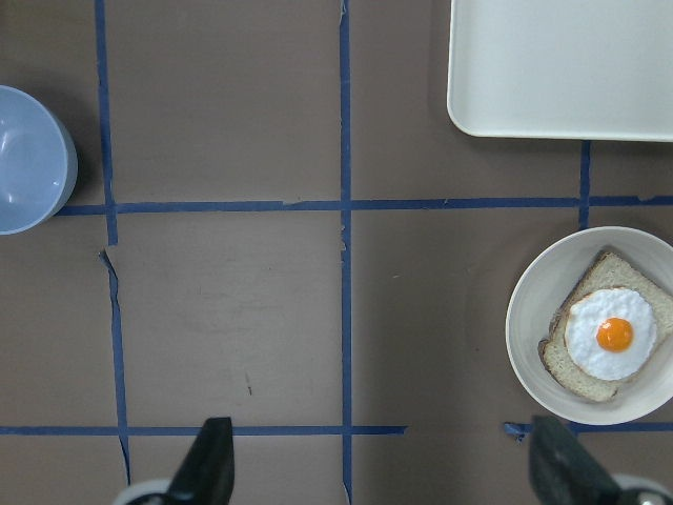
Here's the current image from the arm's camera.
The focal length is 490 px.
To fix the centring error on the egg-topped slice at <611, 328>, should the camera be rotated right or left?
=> right
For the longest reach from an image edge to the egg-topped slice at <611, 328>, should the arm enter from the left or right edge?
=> left
